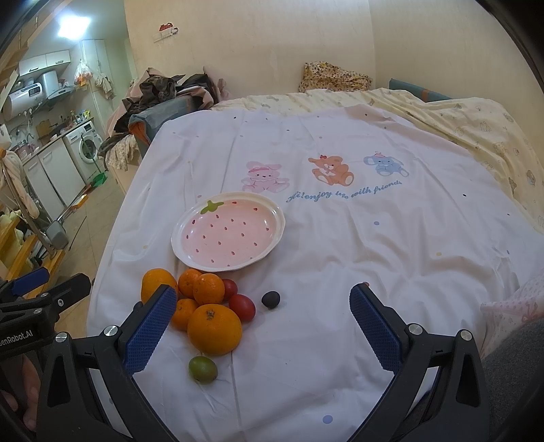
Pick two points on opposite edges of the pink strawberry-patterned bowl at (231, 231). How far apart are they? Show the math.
Physical size ≈ 19.8 cm
Edge pixels: (173, 251), (282, 212)
Apparent size = √((282 − 173)² + (251 − 212)²) = 116 px
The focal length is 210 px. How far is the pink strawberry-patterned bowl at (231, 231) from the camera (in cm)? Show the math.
Depth = focal length × physical size / apparent size = 210 × 19.8 / 116 = 35.8 cm
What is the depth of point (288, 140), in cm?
62.7
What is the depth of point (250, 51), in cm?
122.7
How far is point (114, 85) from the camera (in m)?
1.997
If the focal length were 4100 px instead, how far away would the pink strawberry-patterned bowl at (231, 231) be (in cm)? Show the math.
Depth = focal length × physical size / apparent size = 4100 × 19.8 / 116 = 699.8 cm
